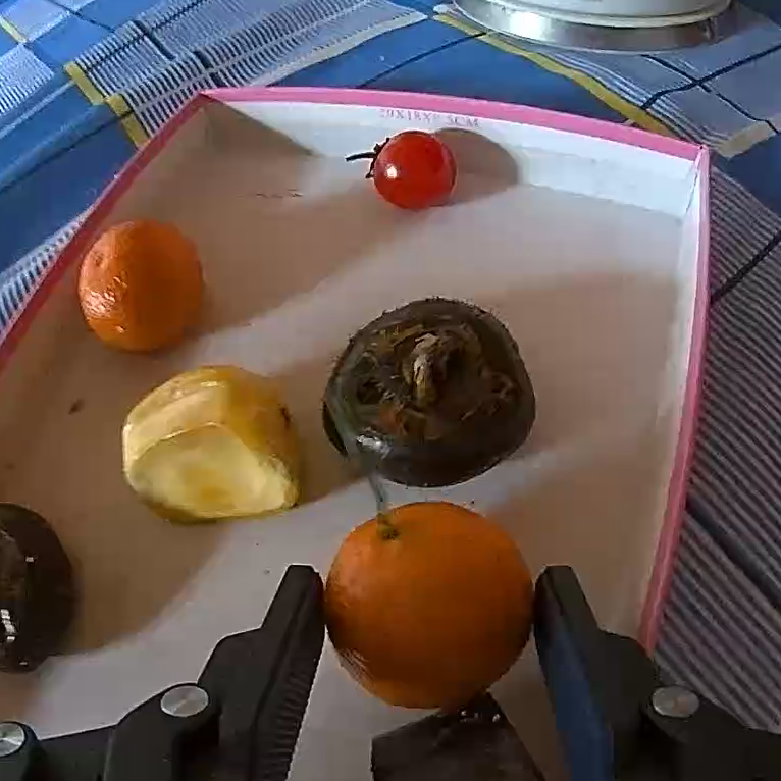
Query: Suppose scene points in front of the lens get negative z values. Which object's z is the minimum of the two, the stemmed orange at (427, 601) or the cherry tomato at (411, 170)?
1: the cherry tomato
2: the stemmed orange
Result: 1
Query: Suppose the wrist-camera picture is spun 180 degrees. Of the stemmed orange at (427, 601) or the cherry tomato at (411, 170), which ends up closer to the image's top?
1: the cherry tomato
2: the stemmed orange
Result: 2
